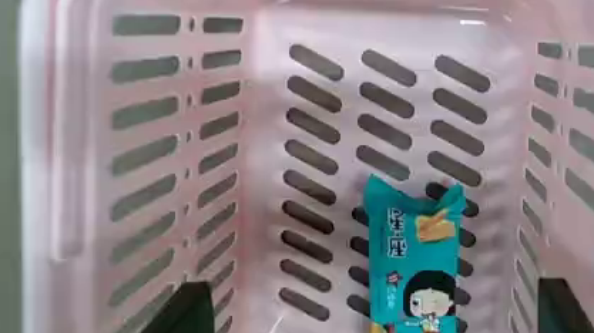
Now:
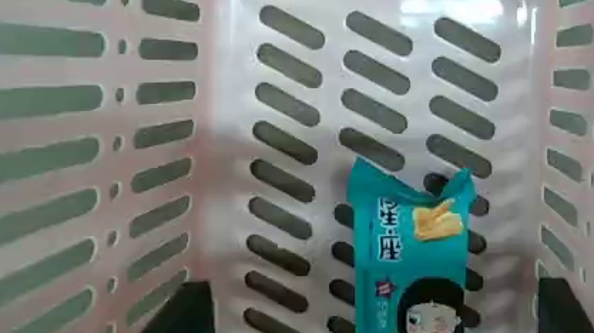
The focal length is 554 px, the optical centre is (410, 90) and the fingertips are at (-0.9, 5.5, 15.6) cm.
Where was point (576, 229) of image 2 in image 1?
[541, 239]
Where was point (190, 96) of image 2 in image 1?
[235, 123]
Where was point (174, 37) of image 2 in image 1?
[224, 81]
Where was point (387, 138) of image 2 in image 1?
[395, 154]
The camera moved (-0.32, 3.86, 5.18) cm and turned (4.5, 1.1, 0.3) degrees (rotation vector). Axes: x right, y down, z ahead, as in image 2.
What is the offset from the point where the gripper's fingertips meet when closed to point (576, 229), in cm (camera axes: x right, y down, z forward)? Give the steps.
In image 1: (541, 239)
Lens distortion: small
Corrected for the turn = (541, 239) rotated by (-4.5, -1.1, -0.3) degrees = (534, 285)
Disparity in y = 285 - 229 = 56 px
Pixels from centre = 285 - 90 = 195 px
Depth = (focal length · move down - pixels from centre · move ahead) / disparity = (554 · 3.86 - 195 · 5.18) / 56 = (2138.44 - 1010.1) / 56 = 1128.34 / 56 = 20.1 cm
Right of the camera = (x - centre x) · depth / focal length = (576 - 410) · 20.1 / 554 = 6.0 cm
Down from the camera = (y - centre y) · depth / focal length = (229 - 90) · 20.1 / 554 = 5.0 cm
From the fingertips = (right, down, depth) - fingertips = (6.0, 5.0, 20.1) - (-0.9, 5.5, 15.6) = (6.9, -0.5, 4.5) cm
If I closed now, would that point be between the fingertips? no
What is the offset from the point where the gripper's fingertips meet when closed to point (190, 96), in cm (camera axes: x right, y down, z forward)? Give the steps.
In image 1: (235, 123)
Lens distortion: small
Corrected for the turn = (235, 123) rotated by (-4.5, -1.1, -0.3) degrees = (222, 168)
Disparity in y = 168 - 96 = 72 px
Pixels from centre = 168 - 90 = 78 px
Depth = (focal length · move down - pixels from centre · move ahead) / disparity = (554 · 3.86 - 78 · 5.18) / 72 = (2138.44 - 404.04) / 72 = 1734.4 / 72 = 24.1 cm
Right of the camera = (x - centre x) · depth / focal length = (190 - 410) · 24.1 / 554 = -9.6 cm
Down from the camera = (y - centre y) · depth / focal length = (96 - 90) · 24.1 / 554 = 0.3 cm
From the fingertips = (right, down, depth) - fingertips = (-9.6, 0.3, 24.1) - (-0.9, 5.5, 15.6) = (-8.7, -5.2, 8.5) cm
If I closed now, would that point be between the fingertips? no
